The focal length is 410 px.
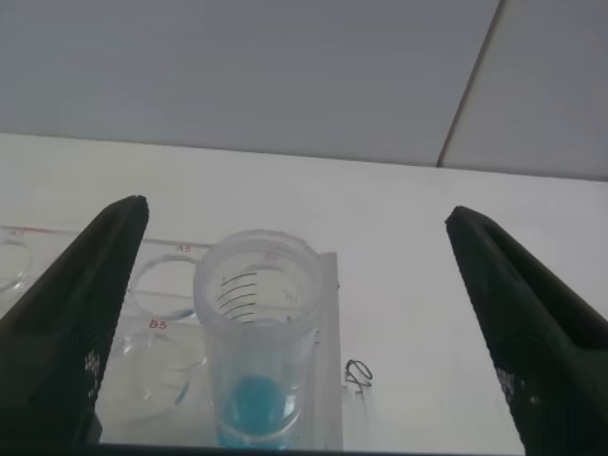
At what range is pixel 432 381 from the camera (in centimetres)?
21.1

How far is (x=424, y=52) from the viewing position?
0.290 meters

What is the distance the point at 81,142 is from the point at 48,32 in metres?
0.089

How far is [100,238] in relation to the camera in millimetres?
93

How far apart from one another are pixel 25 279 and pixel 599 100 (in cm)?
40.6

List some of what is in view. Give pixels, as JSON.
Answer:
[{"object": "blue tube", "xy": [259, 342]}]

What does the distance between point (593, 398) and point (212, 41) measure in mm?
291

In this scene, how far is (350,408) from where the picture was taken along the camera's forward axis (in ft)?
0.644

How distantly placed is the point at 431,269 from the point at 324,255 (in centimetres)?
6.7

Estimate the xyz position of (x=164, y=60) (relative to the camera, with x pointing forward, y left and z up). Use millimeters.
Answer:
(296, 104, 124)

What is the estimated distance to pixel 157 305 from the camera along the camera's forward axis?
0.225m

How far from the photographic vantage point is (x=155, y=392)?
7.30 inches

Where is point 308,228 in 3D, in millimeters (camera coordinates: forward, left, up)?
(285, -2, -1)

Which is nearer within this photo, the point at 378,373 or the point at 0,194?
the point at 378,373

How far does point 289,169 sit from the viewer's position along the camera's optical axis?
0.335 m

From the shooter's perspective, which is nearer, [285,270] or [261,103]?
[285,270]

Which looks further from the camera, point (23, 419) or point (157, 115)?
point (157, 115)

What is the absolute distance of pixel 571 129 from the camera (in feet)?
1.075
